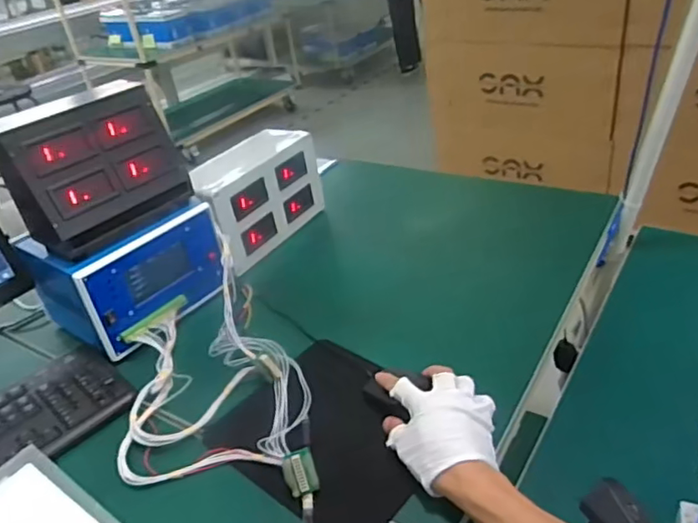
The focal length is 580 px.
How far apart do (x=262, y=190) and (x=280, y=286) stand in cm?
17.0

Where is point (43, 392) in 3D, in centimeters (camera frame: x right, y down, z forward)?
(-36.9, 15.8, 71.6)

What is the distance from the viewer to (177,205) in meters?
0.807

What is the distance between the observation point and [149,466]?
0.620 metres

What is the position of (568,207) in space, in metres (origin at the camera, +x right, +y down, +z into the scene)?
(0.395, -0.097, 1.027)

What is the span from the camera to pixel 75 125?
70.4cm

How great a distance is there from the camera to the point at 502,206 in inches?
45.57

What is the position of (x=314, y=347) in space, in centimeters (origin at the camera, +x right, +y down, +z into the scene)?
(-4.3, 10.9, 73.3)

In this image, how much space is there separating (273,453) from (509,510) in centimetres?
24.5

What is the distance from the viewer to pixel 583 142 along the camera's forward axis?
1884 mm

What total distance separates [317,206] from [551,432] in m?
0.534

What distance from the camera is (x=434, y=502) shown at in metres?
0.545

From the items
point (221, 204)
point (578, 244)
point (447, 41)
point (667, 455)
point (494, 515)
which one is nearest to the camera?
point (494, 515)

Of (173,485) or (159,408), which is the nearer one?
(173,485)

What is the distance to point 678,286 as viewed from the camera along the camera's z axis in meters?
0.977

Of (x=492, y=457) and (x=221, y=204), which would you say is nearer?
(x=492, y=457)

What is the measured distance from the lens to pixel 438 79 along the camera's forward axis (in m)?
2.108

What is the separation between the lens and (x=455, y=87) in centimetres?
207.9

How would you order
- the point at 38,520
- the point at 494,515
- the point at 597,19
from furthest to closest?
the point at 597,19 > the point at 494,515 > the point at 38,520

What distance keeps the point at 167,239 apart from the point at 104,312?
125mm

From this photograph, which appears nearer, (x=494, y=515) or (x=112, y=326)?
(x=494, y=515)

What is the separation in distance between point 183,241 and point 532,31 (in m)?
1.483

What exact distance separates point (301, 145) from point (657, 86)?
546 mm
